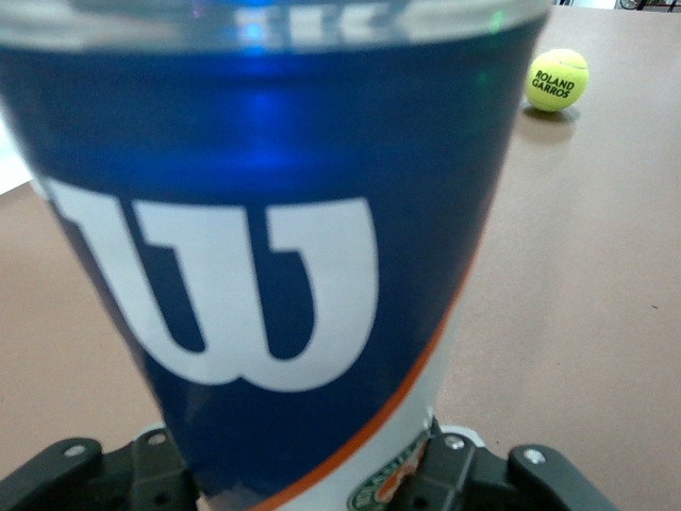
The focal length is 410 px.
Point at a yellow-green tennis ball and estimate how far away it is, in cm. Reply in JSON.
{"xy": [557, 80], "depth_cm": 45.0}
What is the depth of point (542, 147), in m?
0.440
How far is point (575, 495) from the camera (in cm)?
9.1
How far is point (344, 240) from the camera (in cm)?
7.6
